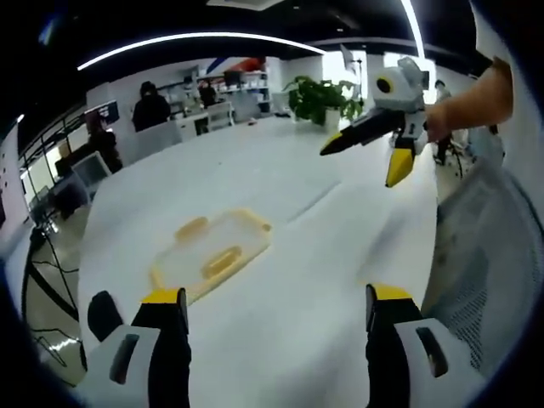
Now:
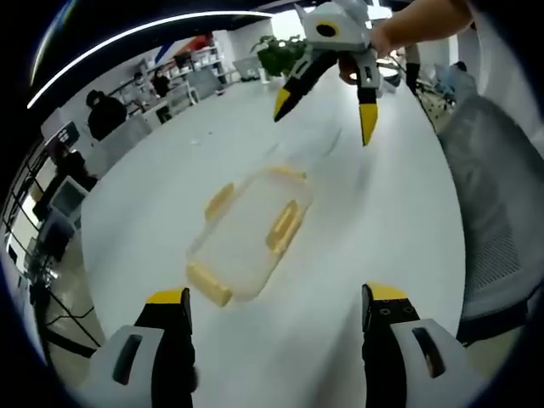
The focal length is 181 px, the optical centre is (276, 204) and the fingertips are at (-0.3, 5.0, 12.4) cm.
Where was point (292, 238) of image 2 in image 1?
[231, 275]
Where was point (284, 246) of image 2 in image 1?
[218, 279]
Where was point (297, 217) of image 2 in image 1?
[238, 260]
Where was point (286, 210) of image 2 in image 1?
[226, 253]
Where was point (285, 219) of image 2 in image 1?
[223, 259]
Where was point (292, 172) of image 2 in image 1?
[258, 221]
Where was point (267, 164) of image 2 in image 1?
[243, 207]
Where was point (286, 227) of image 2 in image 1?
[224, 266]
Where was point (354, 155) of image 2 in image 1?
[334, 214]
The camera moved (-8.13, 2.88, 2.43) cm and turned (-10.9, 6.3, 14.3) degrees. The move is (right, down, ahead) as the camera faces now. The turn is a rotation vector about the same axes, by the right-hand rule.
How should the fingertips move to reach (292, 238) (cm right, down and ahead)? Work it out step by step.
In image 1: (231, 275)
Lens distortion: small
With the camera's turn undone = (231, 275) rotated by (10.9, -6.3, -14.3) degrees = (227, 250)
Disparity in x = 227 - 292 = -65 px
Pixels from centre = 227 - 276 = -49 px
Depth = (focal length * move right - pixels from centre * move ahead) / disparity = (181 * (-8.13) - (-49) * 2.43) / (-65) = (-1471.53 - (-119.07)) / (-65) = -1352.46 / (-65) = 20.8 cm
Right of the camera = (x - centre x) * depth / focal length = (292 - 276) * 20.8 / 181 = 1.8 cm
Down from the camera = (y - centre y) * depth / focal length = (238 - 204) * 20.8 / 181 = 3.9 cm
From the fingertips = (right, down, depth) - fingertips = (1.8, 3.9, 20.8) - (-0.3, 5.0, 12.4) = (2.1, -1.1, 8.4) cm
If I closed now, would that point be between the fingertips? no
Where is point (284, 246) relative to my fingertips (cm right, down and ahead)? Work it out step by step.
In image 1: (218, 279)
Lens distortion: small
With the camera's turn undone = (218, 279) rotated by (10.9, -6.3, -14.3) degrees = (216, 257)
Disparity in x = 216 - 284 = -68 px
Pixels from centre = 216 - 276 = -60 px
Depth = (focal length * move right - pixels from centre * move ahead) / disparity = (181 * (-8.13) - (-60) * 2.43) / (-68) = (-1471.53 - (-145.8)) / (-68) = -1325.73 / (-68) = 19.5 cm
Right of the camera = (x - centre x) * depth / focal length = (284 - 276) * 19.5 / 181 = 0.9 cm
Down from the camera = (y - centre y) * depth / focal length = (246 - 204) * 19.5 / 181 = 4.5 cm
From the fingertips = (right, down, depth) - fingertips = (0.9, 4.5, 19.5) - (-0.3, 5.0, 12.4) = (1.2, -0.5, 7.1) cm
If I closed now, would that point be between the fingertips? no
